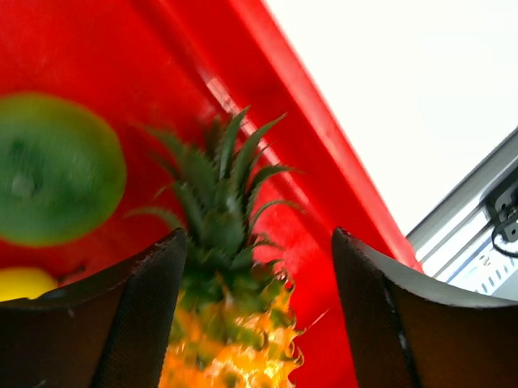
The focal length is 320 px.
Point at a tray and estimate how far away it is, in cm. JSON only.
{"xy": [283, 89], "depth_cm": 14.9}
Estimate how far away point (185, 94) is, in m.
0.201
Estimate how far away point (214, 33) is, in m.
0.163
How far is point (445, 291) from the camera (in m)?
0.074
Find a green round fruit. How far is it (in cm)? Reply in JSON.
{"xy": [57, 169], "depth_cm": 14.1}
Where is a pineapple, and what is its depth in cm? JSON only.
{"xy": [231, 323], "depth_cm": 14.9}
